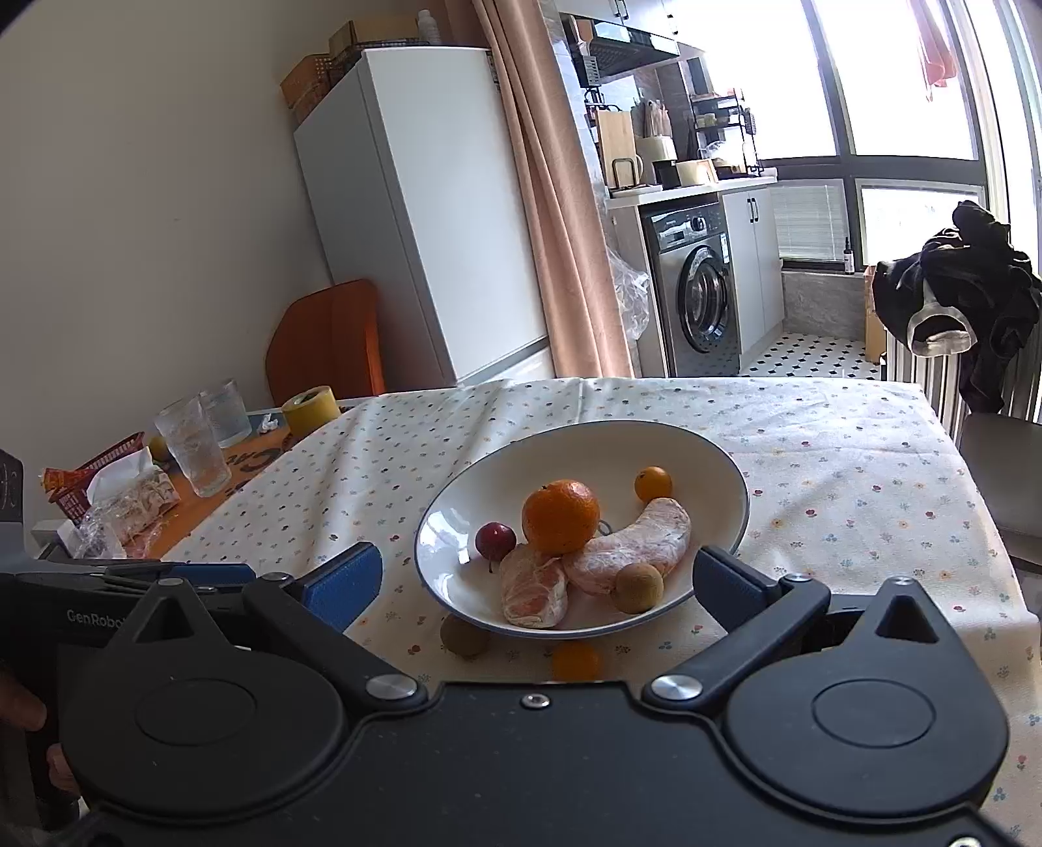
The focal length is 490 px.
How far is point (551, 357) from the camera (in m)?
1.349
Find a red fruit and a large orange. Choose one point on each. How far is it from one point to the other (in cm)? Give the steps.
Red fruit: at (493, 539), depth ~ 29.9 cm
Large orange: at (562, 513), depth ~ 25.2 cm
Difference across the image ~ 4.7 cm
Depth difference = 29.9 - 25.2 = 4.7 cm
Straight-line distance = sqrt(difference across the image**2 + depth difference**2) = sqrt(4.7**2 + 4.7**2) = 6.6 cm
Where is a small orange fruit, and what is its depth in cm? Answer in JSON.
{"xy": [573, 662], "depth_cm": 21.1}
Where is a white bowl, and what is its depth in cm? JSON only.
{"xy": [602, 454], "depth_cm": 36.3}
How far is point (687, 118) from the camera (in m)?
2.269
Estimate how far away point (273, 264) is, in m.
1.252
